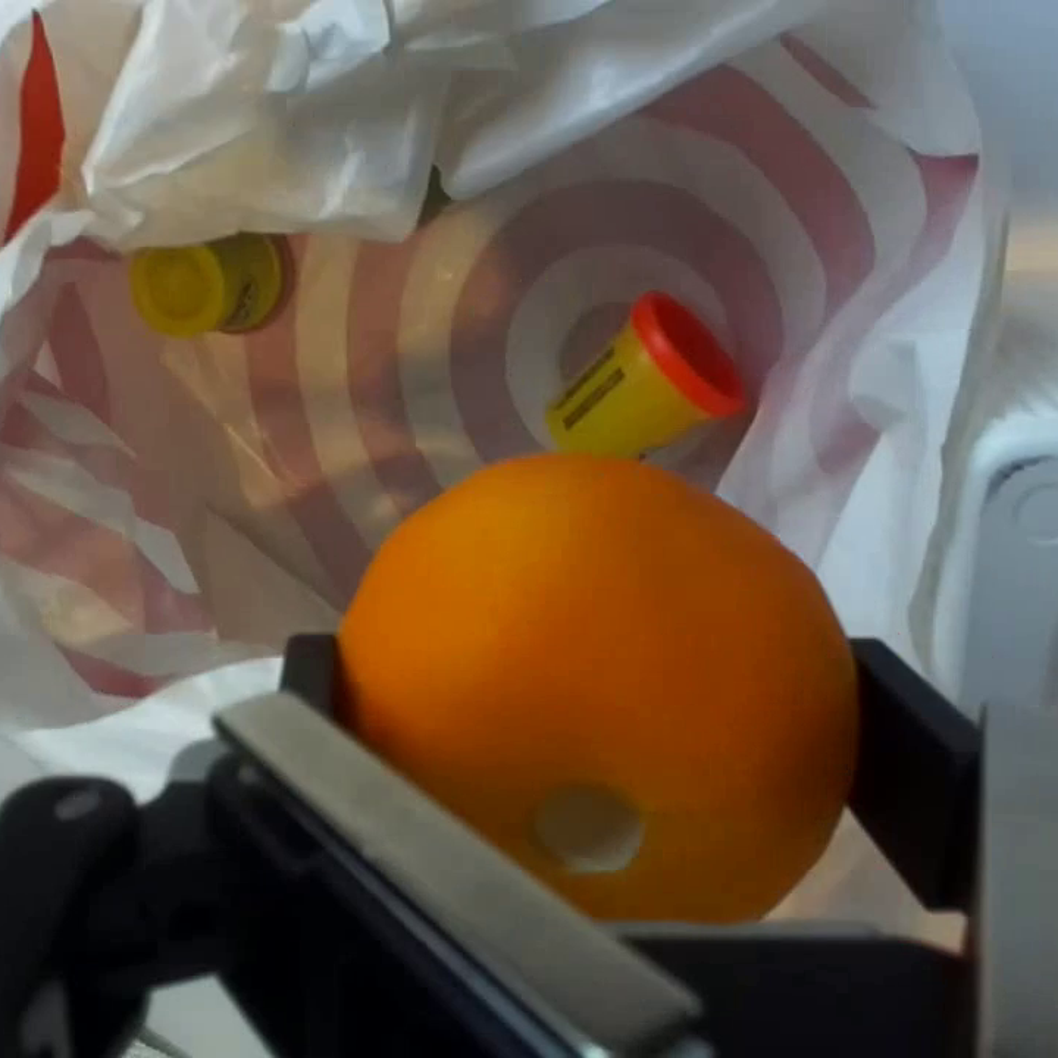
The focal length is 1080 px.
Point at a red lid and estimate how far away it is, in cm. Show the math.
Position in the image: (695, 357)
Opposite edges: (639, 300), (738, 410)
Apparent size = √((738 - 639)² + (410 - 300)²) = 148 px
Real size ≈ 4.9 cm
Distance from the camera = focal length × real size / apparent size = 1080 × 4.9 / 148 = 35.8 cm
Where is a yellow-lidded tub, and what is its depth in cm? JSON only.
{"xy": [209, 285], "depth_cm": 39.5}
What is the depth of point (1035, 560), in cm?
23.8
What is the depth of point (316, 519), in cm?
45.6
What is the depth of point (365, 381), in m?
0.430
